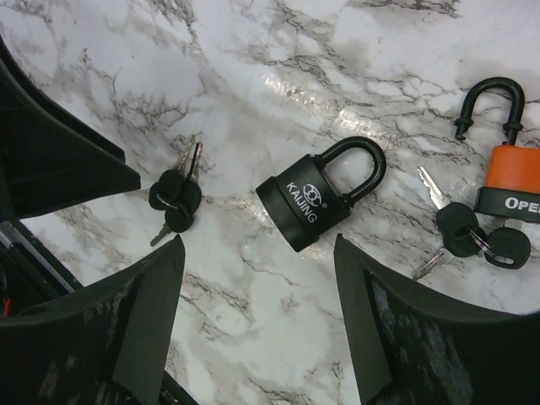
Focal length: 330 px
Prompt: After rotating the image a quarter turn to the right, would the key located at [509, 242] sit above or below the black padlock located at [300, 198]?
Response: Below.

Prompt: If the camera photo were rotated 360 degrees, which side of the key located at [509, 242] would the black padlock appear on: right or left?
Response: Left.

